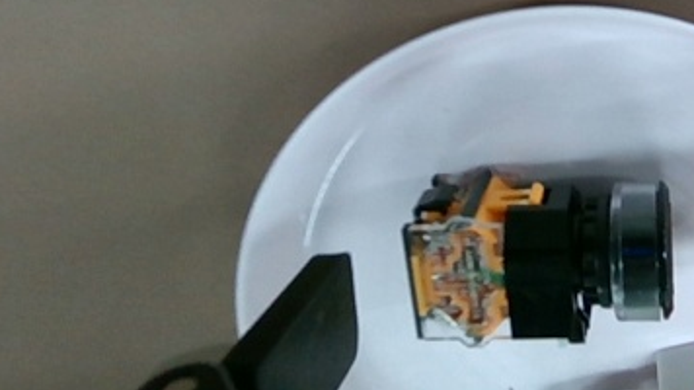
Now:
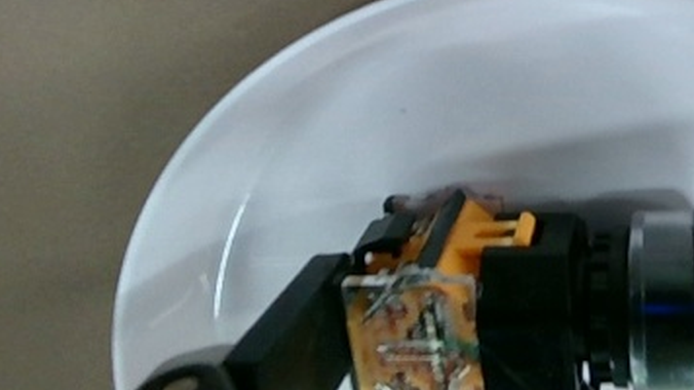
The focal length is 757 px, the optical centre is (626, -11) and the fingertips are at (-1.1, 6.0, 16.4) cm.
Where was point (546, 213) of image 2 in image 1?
[551, 183]
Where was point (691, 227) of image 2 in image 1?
[655, 194]
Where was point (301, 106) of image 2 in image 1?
[373, 106]
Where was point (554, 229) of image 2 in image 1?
[557, 194]
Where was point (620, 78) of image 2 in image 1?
[605, 85]
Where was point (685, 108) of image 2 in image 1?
[651, 106]
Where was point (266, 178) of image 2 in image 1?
[346, 159]
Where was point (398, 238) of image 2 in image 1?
[444, 201]
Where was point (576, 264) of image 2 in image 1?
[573, 218]
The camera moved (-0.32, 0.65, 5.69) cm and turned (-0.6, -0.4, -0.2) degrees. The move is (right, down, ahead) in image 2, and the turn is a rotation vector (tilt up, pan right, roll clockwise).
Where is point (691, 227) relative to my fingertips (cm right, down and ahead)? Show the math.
Match in image 1: (655, 194)
Lens distortion: small
With the camera's turn undone = (655, 194) rotated by (0.6, 0.4, 0.2) degrees = (660, 186)
Shift in y = 186 - 227 = -41 px
Pixels from centre = 186 - (-11) = 197 px
Depth = (focal length * move down - pixels from centre * move ahead) / shift = (757 * 0.65 - 197 * 5.69) / (-41) = (492.05 - 1120.93) / (-41) = -628.88 / (-41) = 15.3 cm
Right of the camera = (x - centre x) * depth / focal length = (691 - 626) * 15.3 / 757 = 1.3 cm
Down from the camera = (y - centre y) * depth / focal length = (227 - (-11)) * 15.3 / 757 = 4.8 cm
Offset = (right, down, depth) - fingertips = (1.3, 4.8, 15.3) - (-1.1, 6.0, 16.4) = (2.4, -1.2, -1.1) cm
If I closed now, would that point be between the fingertips? maybe
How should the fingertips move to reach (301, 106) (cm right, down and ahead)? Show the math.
Match in image 1: (373, 106)
Lens distortion: small
With the camera's turn undone = (373, 106) rotated by (0.6, 0.4, 0.2) degrees = (379, 97)
Shift in x = 379 - 301 = 78 px
Pixels from centre = 379 - 626 = -247 px
Depth = (focal length * move right - pixels from centre * move ahead) / shift = (757 * (-0.32) - (-247) * 5.69) / 78 = (-242.24 - (-1405.43)) / 78 = 1163.19 / 78 = 14.9 cm
Right of the camera = (x - centre x) * depth / focal length = (301 - 626) * 14.9 / 757 = -6.4 cm
Down from the camera = (y - centre y) * depth / focal length = (106 - (-11)) * 14.9 / 757 = 2.3 cm
Offset = (right, down, depth) - fingertips = (-6.4, 2.3, 14.9) - (-1.1, 6.0, 16.4) = (-5.3, -3.7, -1.5) cm
If I closed now, would that point be between the fingertips? no
